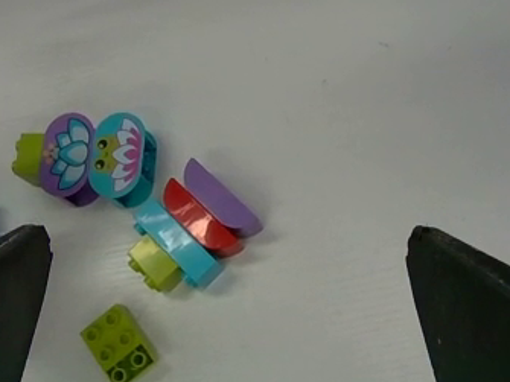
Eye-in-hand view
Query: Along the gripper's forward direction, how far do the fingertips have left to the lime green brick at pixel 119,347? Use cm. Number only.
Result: 7.7
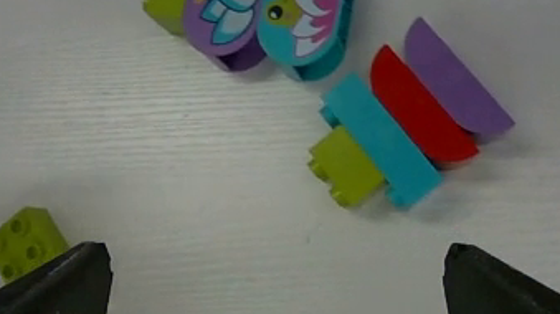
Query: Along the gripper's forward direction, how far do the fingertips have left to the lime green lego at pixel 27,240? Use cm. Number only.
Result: 10.6
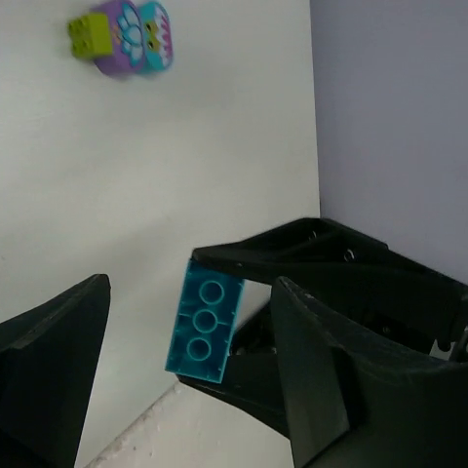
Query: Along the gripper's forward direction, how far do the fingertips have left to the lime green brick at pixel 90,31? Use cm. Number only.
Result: 25.2
